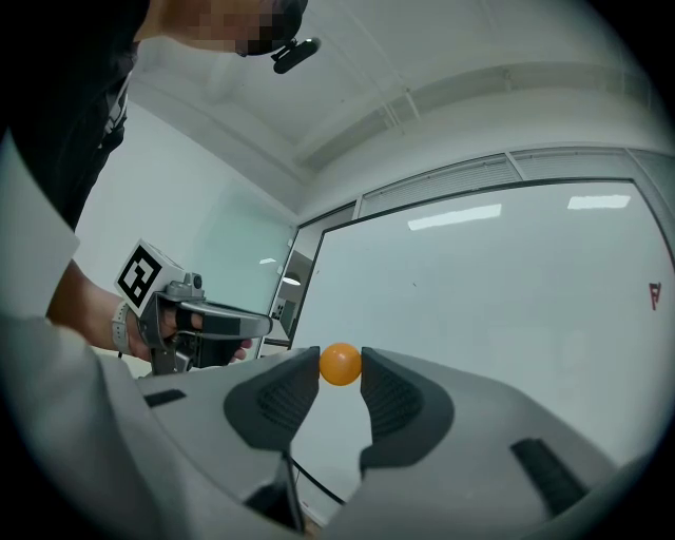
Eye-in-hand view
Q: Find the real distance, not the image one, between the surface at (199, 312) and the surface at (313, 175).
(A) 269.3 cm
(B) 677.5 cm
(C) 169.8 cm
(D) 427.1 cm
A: A
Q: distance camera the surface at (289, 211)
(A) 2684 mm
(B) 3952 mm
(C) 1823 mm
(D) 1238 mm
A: C
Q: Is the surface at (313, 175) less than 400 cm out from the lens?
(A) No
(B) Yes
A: B
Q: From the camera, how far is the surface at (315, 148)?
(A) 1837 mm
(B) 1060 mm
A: A
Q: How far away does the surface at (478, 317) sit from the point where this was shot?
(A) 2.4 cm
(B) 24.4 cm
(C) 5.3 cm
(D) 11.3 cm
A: B
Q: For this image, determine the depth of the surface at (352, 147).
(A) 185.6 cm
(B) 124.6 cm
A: A
